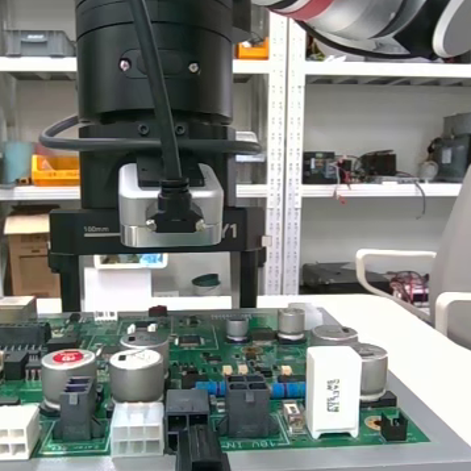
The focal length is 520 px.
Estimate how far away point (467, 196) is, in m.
1.462
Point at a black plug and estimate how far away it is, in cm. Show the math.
Location: (175, 208)
Edge pixels: (174, 181), (177, 233)
Size in the image = √((177 - 174)² + (233 - 181)²) = 52 px
Actual size ≈ 1.9 cm
Depth = focal length · actual size / size in the image = 520 · 1.9 / 52 = 19.0 cm
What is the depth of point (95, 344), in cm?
23.4
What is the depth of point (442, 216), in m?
2.742
